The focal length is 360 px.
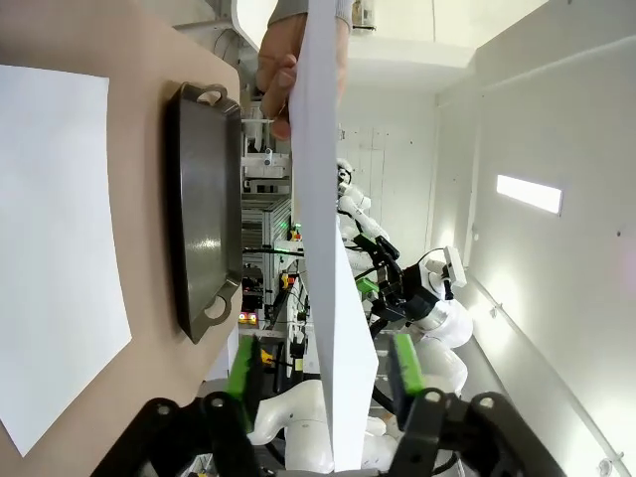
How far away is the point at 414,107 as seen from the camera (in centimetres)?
463.0

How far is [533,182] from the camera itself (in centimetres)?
248.0

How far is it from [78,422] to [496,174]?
3.564m

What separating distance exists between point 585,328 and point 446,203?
3.060 m

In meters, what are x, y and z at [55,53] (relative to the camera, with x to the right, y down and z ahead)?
(-0.220, -0.158, 0.213)

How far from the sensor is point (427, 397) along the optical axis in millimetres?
101

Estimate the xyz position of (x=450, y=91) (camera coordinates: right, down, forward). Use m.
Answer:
(1.776, -1.974, 4.252)

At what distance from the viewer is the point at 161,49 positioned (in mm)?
394

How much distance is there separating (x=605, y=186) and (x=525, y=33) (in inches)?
64.21

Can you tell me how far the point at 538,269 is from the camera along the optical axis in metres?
2.377

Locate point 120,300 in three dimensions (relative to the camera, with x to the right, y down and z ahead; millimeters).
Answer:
(-221, 67, 360)

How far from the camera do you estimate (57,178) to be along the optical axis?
0.248 metres

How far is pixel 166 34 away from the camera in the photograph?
0.397m

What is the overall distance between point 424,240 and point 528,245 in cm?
254.8

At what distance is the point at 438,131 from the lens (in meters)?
4.679

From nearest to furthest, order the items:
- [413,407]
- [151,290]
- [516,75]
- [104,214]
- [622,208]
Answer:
[413,407] < [104,214] < [151,290] < [622,208] < [516,75]

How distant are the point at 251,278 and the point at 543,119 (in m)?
2.480

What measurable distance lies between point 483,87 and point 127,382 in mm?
3986

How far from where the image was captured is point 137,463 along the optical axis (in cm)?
7.2

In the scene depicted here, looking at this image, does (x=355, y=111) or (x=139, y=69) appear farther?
(x=355, y=111)

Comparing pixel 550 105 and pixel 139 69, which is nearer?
pixel 139 69

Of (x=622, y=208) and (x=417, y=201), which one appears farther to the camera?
(x=417, y=201)

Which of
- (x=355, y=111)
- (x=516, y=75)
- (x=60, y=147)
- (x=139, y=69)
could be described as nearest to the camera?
(x=60, y=147)
